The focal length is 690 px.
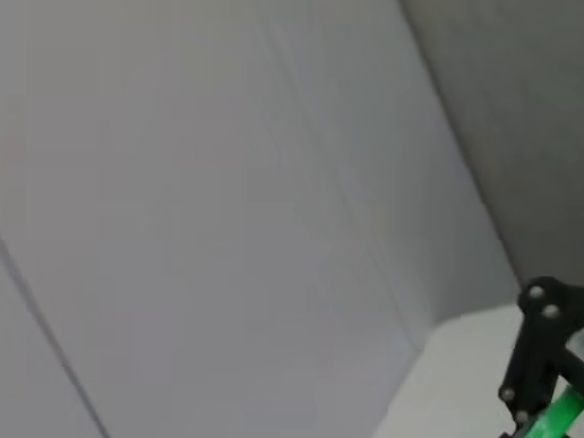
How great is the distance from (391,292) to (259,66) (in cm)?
27.3

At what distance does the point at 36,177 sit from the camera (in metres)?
0.43

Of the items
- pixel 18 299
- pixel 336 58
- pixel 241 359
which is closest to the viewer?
pixel 18 299

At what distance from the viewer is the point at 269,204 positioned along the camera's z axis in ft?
1.97

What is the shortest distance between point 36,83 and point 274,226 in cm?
23.1

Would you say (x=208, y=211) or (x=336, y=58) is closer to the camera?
(x=208, y=211)

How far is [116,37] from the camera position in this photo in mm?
508

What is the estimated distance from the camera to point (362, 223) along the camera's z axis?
2.344 feet

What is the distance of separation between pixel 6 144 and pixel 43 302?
0.10 metres

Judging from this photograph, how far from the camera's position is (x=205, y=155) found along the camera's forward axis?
552 mm

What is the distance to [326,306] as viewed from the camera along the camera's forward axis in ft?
2.08

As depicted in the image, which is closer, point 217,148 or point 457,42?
point 217,148

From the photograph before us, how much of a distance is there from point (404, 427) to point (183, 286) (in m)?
0.26

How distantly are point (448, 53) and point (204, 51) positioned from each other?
43.2 centimetres

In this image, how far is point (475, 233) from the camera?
0.93 meters

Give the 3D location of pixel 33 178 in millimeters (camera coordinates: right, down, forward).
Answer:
(-158, -25, 430)

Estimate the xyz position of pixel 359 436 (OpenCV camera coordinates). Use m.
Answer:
(0.061, 0.198, 0.627)

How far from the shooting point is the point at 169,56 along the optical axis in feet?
1.79

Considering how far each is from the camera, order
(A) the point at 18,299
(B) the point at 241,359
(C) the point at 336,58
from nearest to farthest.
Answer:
1. (A) the point at 18,299
2. (B) the point at 241,359
3. (C) the point at 336,58

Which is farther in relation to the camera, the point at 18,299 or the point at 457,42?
the point at 457,42

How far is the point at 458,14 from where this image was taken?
0.88 m

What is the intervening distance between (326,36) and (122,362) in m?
0.44

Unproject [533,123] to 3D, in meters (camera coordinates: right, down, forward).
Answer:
(0.311, -0.122, 0.886)
